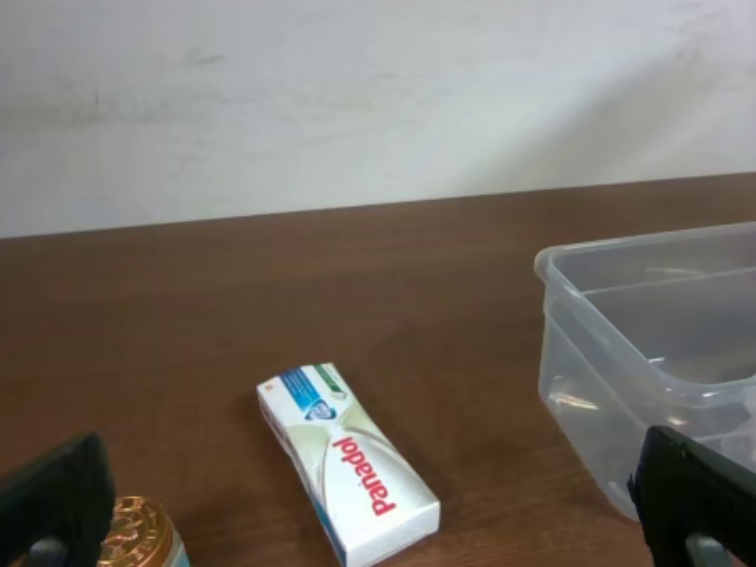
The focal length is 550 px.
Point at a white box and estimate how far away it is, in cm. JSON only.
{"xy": [374, 500], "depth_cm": 26.0}
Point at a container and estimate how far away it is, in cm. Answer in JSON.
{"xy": [681, 306], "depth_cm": 36.1}
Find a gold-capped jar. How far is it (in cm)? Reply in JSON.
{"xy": [144, 544], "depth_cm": 21.5}
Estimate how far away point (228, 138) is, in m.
0.582
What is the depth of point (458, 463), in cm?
31.4
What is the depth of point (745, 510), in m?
0.068
